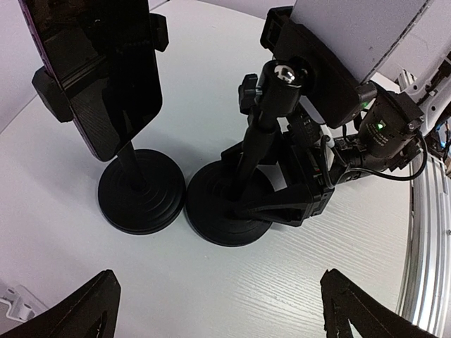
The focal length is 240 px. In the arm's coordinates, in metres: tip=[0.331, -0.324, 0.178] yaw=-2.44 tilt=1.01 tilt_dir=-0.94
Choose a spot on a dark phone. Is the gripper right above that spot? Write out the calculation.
Dark phone: at (99, 63)
Going straight down, the gripper lands at: (201, 296)
Gap right in the picture: about -0.070 m
Gap up in the picture: about 0.103 m
Picture right, in the arm's axes = (cos(yaw), sin(yaw)) = (cos(-2.44), sin(-2.44)) = (-0.764, -0.645)
Picture up, in the arm's axes = (-sin(yaw), cos(yaw)) = (0.645, -0.764)
Move = gap right * picture right + gap up * picture up = -0.070 * (-0.764, -0.645) + 0.103 * (0.645, -0.764) = (0.120, -0.034) m
Goal = tip + move = (0.331, -0.324) + (0.120, -0.034) = (0.451, -0.358) m
Length of the move = sqrt(0.120^2 + (-0.034)^2) = 0.125 m
Lined up (within 0.02 m)? 0.125 >= 0.02, so no
